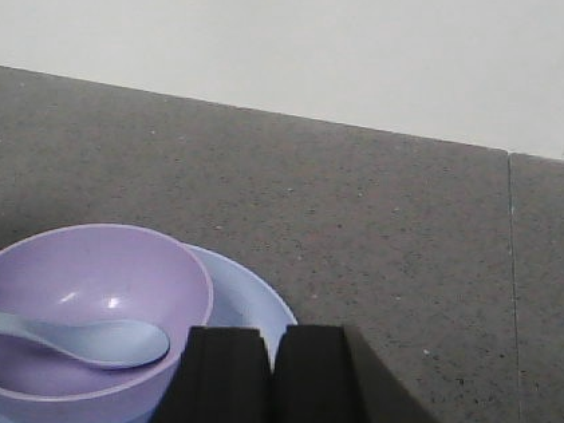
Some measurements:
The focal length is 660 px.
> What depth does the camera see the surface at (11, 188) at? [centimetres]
53.5 cm
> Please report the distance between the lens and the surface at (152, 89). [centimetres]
70.7 cm
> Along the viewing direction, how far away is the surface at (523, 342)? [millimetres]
423 mm
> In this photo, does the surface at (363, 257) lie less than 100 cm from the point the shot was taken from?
yes
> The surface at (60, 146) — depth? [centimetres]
59.7 cm
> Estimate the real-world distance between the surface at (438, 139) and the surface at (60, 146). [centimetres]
35.5 cm
